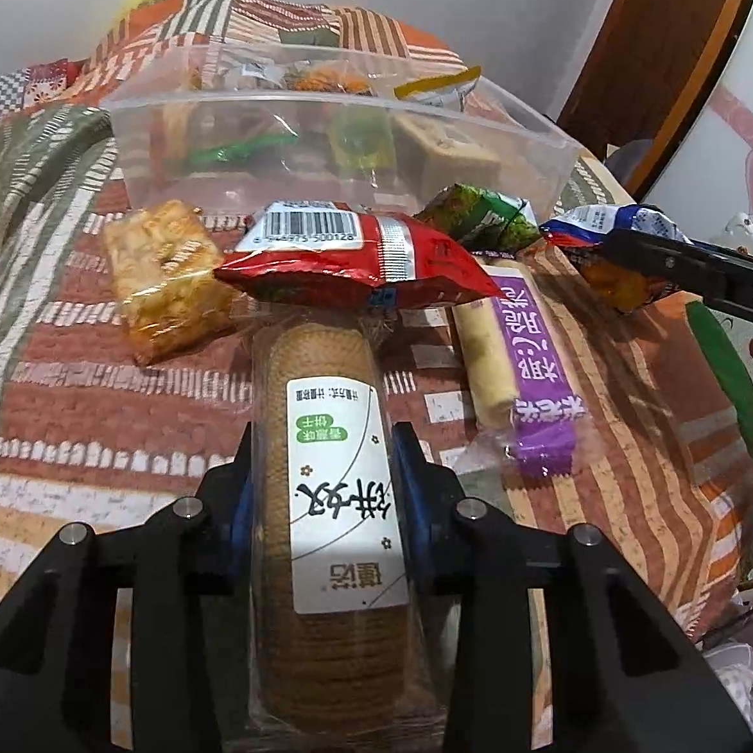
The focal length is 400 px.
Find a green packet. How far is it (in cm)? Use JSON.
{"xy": [479, 218], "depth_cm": 17.3}
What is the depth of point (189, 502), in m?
0.08
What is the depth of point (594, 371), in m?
0.16
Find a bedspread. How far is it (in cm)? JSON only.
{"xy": [22, 421], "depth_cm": 11.9}
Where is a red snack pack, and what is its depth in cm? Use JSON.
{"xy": [339, 255], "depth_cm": 11.7}
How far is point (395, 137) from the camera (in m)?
0.17
